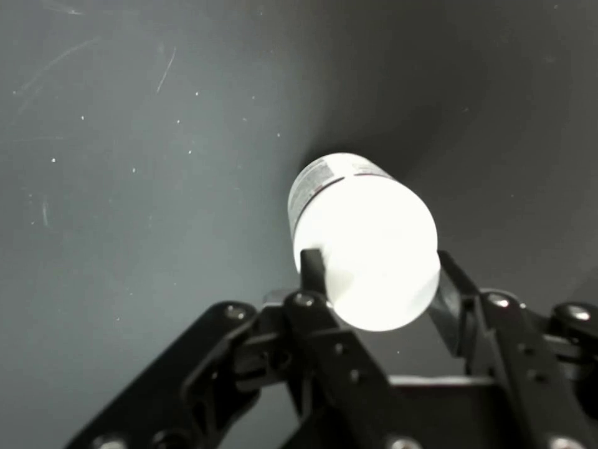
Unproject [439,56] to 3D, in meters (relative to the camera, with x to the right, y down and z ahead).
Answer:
(0.074, -0.089, 0.243)

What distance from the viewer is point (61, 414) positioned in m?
0.316

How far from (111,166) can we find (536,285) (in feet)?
0.867

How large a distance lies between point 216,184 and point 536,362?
20.3 centimetres

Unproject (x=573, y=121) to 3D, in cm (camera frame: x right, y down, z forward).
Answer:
(15.1, -5.6, 25.3)

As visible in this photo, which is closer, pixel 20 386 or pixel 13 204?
pixel 13 204

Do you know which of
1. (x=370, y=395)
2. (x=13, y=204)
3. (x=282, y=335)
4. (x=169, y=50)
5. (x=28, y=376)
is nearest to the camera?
(x=370, y=395)

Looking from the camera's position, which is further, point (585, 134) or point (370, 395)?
point (585, 134)

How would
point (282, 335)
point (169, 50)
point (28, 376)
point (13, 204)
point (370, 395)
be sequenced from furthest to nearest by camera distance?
1. point (28, 376)
2. point (13, 204)
3. point (169, 50)
4. point (282, 335)
5. point (370, 395)

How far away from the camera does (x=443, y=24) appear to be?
0.781 feet

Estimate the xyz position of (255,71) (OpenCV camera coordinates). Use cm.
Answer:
(-2.4, -8.2, 24.6)

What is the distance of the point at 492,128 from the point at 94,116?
0.724ft

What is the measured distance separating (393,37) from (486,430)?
0.681 feet

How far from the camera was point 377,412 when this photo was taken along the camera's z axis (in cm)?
7.7

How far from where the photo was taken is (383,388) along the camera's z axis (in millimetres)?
84

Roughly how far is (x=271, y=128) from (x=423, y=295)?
13.5 cm

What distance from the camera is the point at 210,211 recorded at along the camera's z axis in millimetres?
270

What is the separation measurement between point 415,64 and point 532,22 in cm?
6.2

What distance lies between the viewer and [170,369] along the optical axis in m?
0.097

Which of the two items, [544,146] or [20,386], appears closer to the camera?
[544,146]

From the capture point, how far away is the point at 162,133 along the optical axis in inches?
10.06

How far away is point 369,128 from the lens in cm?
25.4

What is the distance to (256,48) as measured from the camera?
24.3 cm
